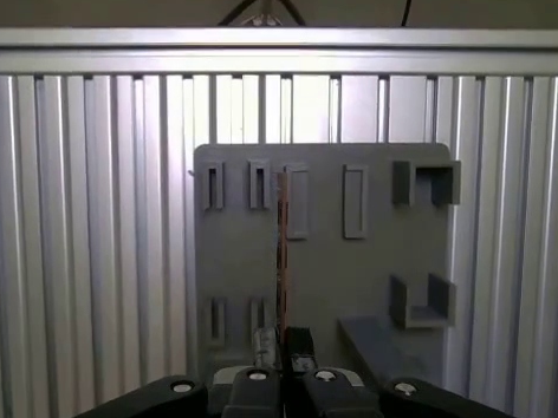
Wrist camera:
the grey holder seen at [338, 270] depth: 38.6 cm
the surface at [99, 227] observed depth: 37.1 cm
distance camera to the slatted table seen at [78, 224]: 36.9 cm
